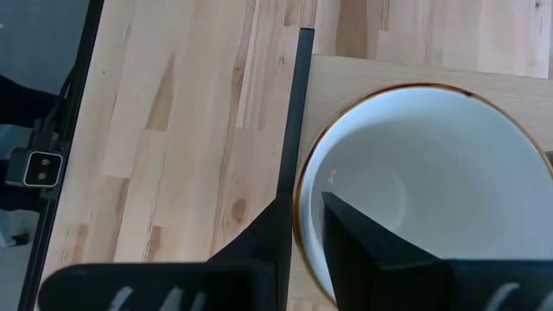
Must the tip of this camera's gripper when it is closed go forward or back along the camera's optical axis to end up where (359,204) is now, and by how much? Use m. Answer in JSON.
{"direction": "forward", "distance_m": 0.032}

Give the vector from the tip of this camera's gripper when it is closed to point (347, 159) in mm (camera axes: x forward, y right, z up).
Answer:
(25, 21, 17)

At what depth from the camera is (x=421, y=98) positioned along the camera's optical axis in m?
0.114

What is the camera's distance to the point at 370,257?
0.061m

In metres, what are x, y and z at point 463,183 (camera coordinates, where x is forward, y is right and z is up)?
(0.129, 0.085, -0.013)

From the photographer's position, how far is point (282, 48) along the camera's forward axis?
1.269ft

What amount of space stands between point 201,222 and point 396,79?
283mm

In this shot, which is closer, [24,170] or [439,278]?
[439,278]

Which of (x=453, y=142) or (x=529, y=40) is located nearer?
(x=453, y=142)

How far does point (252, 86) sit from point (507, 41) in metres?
0.346

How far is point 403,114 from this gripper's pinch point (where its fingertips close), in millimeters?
58

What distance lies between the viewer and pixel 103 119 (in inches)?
15.31

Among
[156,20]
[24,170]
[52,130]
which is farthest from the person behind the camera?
[156,20]

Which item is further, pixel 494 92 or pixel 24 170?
pixel 24 170

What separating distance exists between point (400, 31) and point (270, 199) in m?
0.288

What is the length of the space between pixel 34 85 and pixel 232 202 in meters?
1.480

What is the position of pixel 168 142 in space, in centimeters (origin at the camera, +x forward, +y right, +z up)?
(38.0, -15.5, 1.9)

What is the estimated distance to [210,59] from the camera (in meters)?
0.391

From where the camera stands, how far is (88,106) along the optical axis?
1.287 feet

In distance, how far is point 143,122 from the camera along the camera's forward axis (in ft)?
1.265

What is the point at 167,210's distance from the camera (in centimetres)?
36.9

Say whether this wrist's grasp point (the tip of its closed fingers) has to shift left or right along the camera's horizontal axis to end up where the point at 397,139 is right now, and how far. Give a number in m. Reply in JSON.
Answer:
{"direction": "right", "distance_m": 0.044}

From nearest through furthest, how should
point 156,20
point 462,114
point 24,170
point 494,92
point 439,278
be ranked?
point 439,278 → point 462,114 → point 494,92 → point 24,170 → point 156,20

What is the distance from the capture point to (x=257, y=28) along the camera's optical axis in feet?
1.287

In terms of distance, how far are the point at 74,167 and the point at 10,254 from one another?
122.1 cm

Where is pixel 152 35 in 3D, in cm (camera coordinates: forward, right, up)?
(40.0, -18.6, 17.4)

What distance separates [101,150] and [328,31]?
35.4 centimetres
